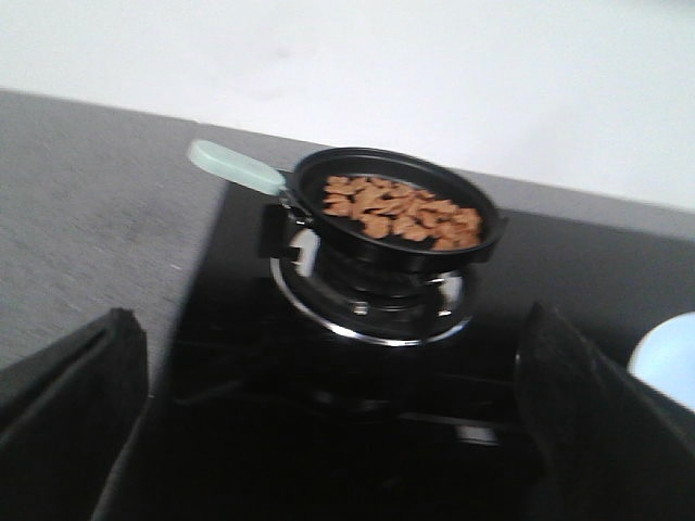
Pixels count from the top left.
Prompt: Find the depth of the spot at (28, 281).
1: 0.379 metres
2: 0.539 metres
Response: 1: 0.379 metres

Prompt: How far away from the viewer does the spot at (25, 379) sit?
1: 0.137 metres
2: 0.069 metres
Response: 2: 0.069 metres

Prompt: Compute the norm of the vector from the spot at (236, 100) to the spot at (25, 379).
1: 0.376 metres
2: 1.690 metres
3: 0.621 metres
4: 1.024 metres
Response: 3: 0.621 metres

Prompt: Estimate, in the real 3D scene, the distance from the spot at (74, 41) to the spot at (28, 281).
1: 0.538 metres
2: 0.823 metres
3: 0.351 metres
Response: 3: 0.351 metres

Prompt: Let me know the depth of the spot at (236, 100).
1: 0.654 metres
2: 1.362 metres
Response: 1: 0.654 metres

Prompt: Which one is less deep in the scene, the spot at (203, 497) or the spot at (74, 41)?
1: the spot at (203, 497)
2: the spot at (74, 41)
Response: 1: the spot at (203, 497)

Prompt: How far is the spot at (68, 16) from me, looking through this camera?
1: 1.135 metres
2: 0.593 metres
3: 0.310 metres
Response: 2: 0.593 metres

